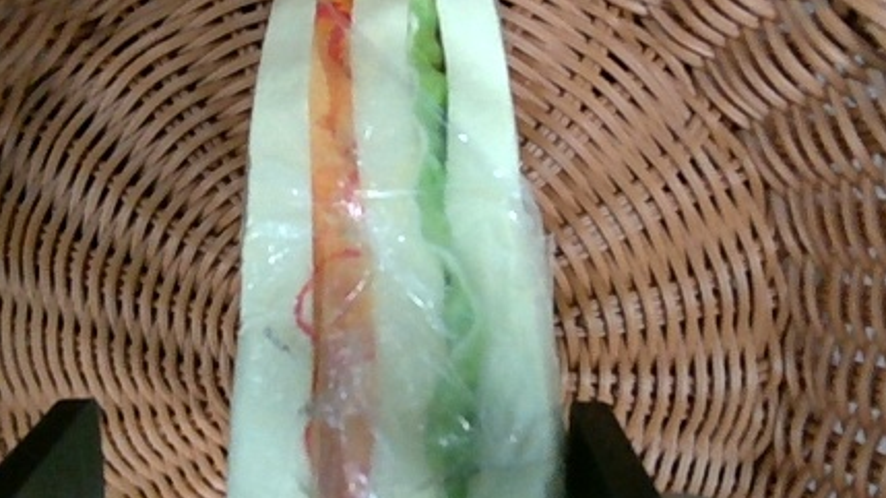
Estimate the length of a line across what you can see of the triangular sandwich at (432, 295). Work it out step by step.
Actual size: about 5.2 cm
Opposite edges: (240, 295), (552, 295)
Size in the image = 552 - 240 = 312 px
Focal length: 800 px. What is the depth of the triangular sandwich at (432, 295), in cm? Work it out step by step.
Depth = focal length * actual size / size in the image = 800 * 5.2 / 312 = 13.3 cm
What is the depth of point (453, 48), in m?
0.156
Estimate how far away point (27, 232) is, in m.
0.214
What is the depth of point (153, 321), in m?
0.215
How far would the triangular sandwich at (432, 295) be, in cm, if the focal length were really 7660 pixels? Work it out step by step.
Depth = focal length * actual size / size in the image = 7660 * 5.2 / 312 = 127.7 cm
